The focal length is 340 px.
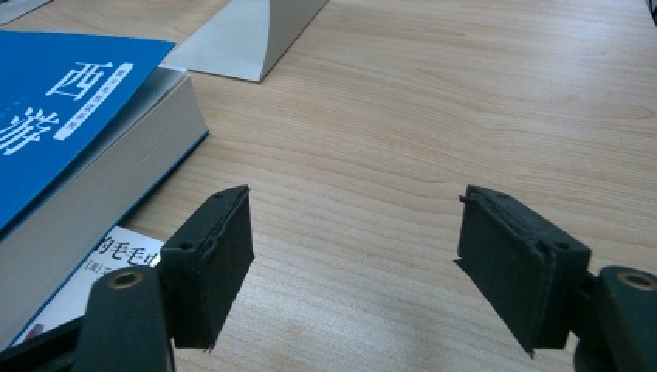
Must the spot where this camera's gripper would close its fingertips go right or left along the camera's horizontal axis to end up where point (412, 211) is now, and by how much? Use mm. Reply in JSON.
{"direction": "right", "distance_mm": 32}

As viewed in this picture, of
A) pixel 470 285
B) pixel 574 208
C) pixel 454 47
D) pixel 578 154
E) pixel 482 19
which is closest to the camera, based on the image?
pixel 470 285

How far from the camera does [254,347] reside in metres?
0.127

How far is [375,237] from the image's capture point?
0.501 feet

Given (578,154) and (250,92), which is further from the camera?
(250,92)

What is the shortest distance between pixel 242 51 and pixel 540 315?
0.248 meters

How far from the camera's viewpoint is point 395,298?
5.34 inches

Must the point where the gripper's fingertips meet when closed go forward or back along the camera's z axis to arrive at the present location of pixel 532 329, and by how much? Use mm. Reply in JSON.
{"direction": "back", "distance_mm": 44}

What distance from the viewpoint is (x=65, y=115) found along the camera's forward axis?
0.139 m

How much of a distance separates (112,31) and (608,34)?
0.394 meters

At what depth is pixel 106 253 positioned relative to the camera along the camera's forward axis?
14.0 cm

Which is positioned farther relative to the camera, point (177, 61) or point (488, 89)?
point (177, 61)

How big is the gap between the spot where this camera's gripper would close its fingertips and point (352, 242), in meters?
0.044

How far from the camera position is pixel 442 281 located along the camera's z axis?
0.139 metres

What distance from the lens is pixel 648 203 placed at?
15.7 centimetres

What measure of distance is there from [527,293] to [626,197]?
0.449 feet

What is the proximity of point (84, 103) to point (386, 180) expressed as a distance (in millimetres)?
141

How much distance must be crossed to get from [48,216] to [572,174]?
0.231 m

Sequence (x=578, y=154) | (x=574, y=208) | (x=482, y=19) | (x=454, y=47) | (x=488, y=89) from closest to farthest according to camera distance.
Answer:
(x=574, y=208) → (x=578, y=154) → (x=488, y=89) → (x=454, y=47) → (x=482, y=19)

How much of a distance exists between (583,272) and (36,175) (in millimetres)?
164

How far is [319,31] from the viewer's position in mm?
268

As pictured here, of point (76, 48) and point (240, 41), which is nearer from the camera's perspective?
point (76, 48)

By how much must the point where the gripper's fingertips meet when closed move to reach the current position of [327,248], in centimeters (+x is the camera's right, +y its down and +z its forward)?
(-0.9, 2.2, 3.8)

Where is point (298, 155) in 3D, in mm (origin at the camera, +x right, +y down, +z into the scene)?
(-16, -16, 186)

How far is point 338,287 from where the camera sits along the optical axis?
0.140 metres

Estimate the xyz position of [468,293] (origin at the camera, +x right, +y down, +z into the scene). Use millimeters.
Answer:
(57, 44, 135)

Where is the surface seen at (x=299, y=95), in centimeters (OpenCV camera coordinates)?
(-1.8, -5.9, 21.9)
